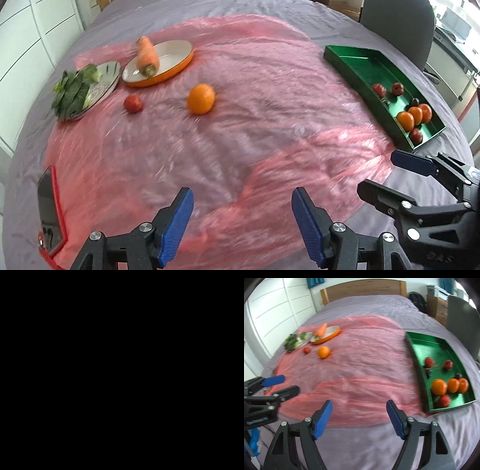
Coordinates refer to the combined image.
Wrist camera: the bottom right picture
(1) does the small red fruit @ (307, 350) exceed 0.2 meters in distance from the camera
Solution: yes
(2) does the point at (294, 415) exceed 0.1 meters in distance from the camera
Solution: yes
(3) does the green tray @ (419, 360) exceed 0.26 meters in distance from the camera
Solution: no
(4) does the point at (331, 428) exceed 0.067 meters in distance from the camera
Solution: yes
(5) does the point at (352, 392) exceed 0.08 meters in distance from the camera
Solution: yes
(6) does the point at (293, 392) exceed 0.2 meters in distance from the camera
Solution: no
